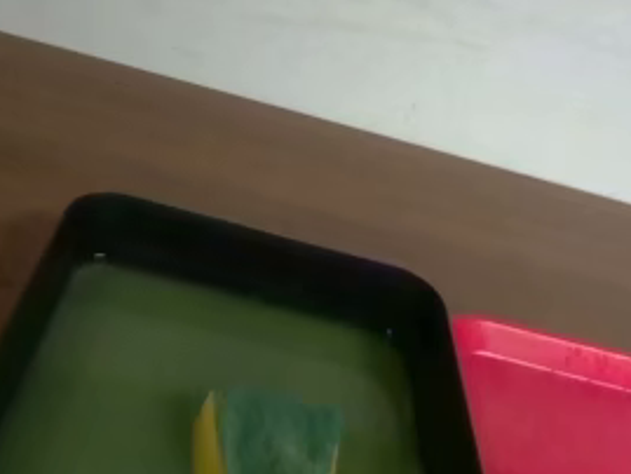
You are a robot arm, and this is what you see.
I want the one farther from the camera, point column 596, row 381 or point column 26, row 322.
Point column 596, row 381

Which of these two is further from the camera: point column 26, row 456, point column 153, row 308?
Point column 153, row 308

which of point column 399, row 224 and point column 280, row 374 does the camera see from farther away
Point column 399, row 224

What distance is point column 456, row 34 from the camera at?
60.1 cm

